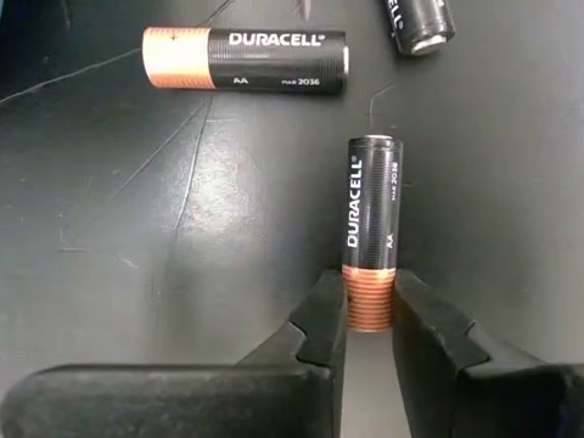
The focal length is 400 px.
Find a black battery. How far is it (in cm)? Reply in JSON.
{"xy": [421, 20], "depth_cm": 9.6}
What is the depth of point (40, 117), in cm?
11.0
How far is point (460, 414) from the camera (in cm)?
5.8
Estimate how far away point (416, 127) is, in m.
0.110
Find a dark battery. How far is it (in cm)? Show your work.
Pixel: (202, 59)
Opposite edges: (143, 58), (348, 62)
Size in the image = √((348 − 143)² + (62 − 58)²) = 205 px
Real size ≈ 5.2 cm
Depth = focal length × real size / size in the image = 400 × 5.2 / 205 = 10.1 cm
